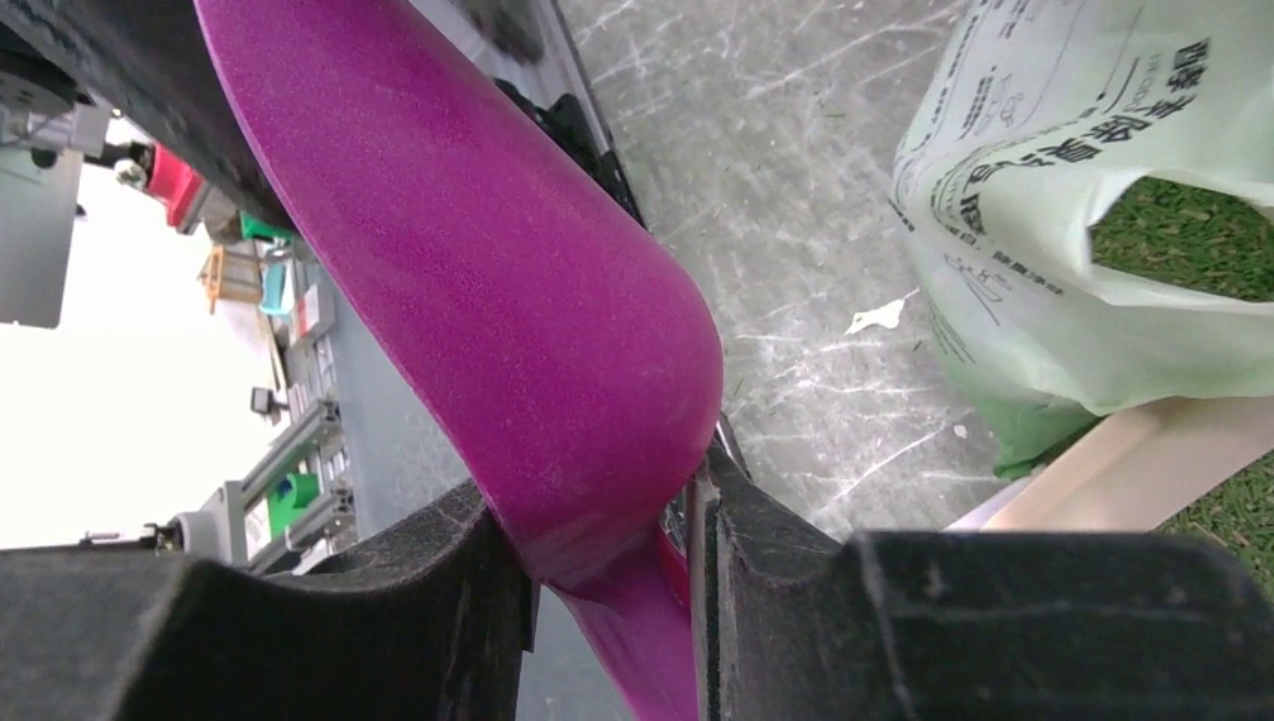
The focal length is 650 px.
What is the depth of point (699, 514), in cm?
11.3
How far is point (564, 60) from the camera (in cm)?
61.5
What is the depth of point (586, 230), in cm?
9.6
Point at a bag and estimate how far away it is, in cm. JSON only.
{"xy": [1094, 93], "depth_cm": 19.6}
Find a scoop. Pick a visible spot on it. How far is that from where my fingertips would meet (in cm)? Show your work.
Where the fingertips would meet: pixel (623, 439), depth ≈ 14.9 cm
Scoop: pixel (532, 311), depth ≈ 9.1 cm
Forward = object depth - fingertip depth = 9.1 - 14.9 = -5.8 cm
Right of the fingertips ≈ -1.0 cm
Down from the fingertips ≈ -2.5 cm
Total distance = sqrt(forward^2 + right^2 + down^2) = sqrt((-5.8)^2 + (-1.0)^2 + (-2.5)^2) = 6.4 cm
